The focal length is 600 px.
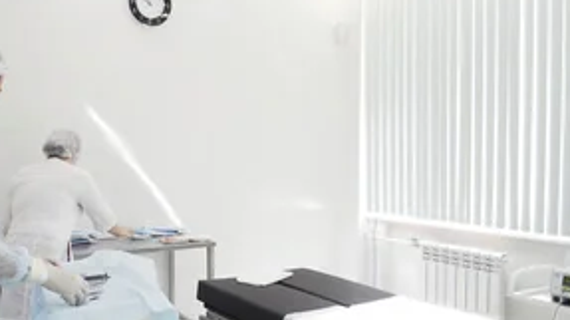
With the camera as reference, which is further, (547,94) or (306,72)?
(306,72)

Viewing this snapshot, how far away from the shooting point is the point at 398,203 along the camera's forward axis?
4.52 m

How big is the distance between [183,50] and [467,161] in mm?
1945

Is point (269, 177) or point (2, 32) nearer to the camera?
point (2, 32)

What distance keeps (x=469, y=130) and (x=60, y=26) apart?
8.47 feet

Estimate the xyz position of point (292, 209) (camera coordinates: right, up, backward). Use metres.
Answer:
(0.04, -0.37, -4.50)

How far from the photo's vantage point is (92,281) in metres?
2.01

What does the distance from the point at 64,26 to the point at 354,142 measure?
93.0 inches

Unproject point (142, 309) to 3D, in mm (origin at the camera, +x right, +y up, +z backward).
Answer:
(-476, -493, -1943)

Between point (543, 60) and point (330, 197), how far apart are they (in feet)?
5.78

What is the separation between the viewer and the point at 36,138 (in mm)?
3333

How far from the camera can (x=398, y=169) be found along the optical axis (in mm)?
4500

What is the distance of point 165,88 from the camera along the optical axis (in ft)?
12.7

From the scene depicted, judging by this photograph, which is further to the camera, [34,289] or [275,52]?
[275,52]

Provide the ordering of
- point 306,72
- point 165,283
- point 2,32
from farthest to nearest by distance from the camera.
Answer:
point 306,72 → point 165,283 → point 2,32

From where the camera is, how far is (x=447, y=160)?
13.5 feet

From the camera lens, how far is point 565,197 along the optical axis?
11.4ft

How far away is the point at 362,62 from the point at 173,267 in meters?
2.16

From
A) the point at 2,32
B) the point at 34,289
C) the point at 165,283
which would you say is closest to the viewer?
the point at 34,289

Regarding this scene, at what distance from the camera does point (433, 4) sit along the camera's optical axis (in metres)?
4.16

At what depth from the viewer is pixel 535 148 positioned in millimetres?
3604

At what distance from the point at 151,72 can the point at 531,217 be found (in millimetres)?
2408

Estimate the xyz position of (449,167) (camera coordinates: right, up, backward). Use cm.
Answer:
(105, -6, -411)
